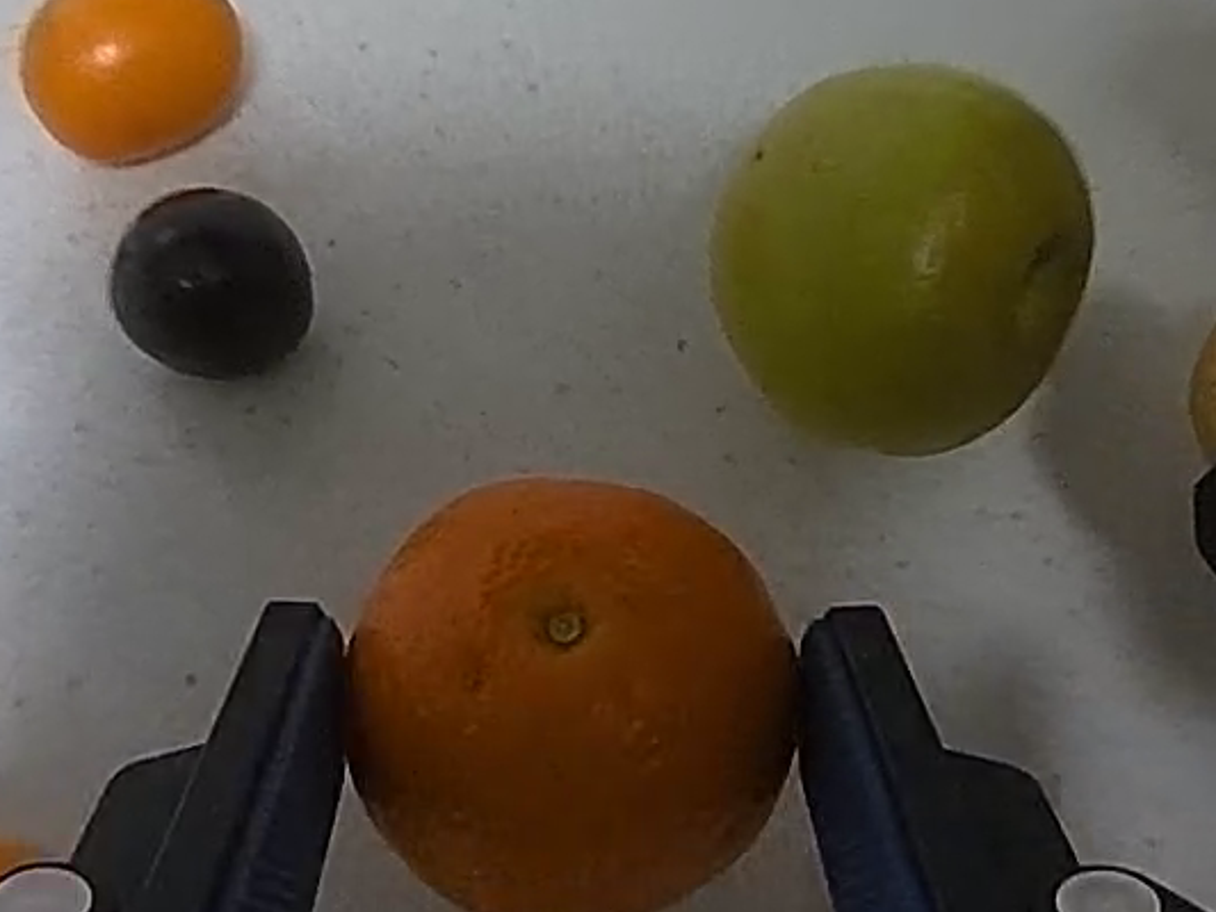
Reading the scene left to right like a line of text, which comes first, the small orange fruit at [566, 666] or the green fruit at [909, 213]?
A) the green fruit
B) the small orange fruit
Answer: B) the small orange fruit
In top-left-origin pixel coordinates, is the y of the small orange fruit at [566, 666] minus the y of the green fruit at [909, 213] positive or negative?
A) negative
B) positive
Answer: B) positive
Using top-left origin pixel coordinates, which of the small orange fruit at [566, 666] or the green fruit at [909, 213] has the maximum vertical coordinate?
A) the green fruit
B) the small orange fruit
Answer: B) the small orange fruit
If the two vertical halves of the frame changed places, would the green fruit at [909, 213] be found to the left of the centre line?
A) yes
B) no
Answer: A) yes
